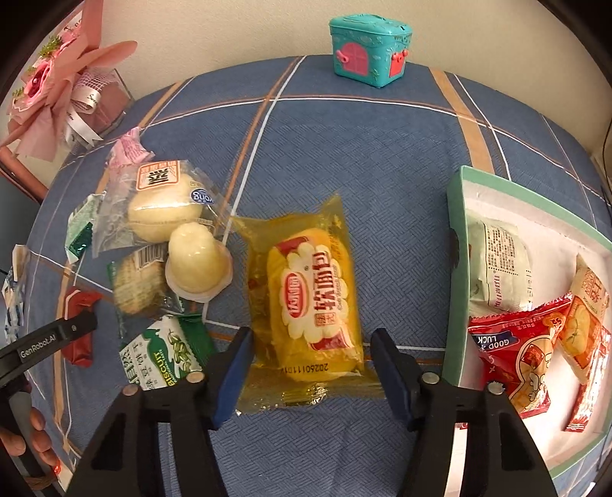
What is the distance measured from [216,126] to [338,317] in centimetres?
22.3

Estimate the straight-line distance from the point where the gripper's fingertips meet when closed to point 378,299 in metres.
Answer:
0.043

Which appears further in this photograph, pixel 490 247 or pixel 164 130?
pixel 164 130

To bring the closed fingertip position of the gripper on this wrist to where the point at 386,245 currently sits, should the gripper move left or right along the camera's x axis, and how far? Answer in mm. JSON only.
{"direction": "right", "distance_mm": 46}

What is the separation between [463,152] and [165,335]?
0.263 meters

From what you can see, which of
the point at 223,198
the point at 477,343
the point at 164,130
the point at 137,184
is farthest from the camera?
the point at 164,130

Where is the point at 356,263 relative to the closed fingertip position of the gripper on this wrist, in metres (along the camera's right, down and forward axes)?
(0.027, -0.040, 0.010)

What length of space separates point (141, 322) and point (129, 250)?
72 mm

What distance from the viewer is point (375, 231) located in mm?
144

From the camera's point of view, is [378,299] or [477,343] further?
[378,299]

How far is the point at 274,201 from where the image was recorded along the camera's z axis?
159 mm

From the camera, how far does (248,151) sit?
17.7cm

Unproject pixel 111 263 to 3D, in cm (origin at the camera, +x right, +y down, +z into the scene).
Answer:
(-17.0, -0.5, 14.8)

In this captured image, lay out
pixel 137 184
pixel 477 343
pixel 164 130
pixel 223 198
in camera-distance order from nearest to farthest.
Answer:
pixel 477 343, pixel 137 184, pixel 223 198, pixel 164 130

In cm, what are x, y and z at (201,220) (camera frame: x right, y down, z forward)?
(-7.0, -3.2, 13.9)

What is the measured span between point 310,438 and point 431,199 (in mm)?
175

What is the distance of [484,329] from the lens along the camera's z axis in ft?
0.291

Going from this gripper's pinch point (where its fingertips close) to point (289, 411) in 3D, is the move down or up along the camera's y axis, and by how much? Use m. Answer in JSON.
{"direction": "down", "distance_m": 0.045}

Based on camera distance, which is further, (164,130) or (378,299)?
(164,130)

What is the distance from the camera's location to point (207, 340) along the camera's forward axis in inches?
5.05

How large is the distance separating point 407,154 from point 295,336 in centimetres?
16.0

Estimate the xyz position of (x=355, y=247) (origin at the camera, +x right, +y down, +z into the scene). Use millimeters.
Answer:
(28, -13, 142)

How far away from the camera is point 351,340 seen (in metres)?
0.090

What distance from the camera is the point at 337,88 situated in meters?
0.200

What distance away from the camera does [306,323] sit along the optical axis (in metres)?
0.090

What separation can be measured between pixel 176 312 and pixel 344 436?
0.130 meters

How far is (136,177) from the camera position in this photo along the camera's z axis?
0.114 meters
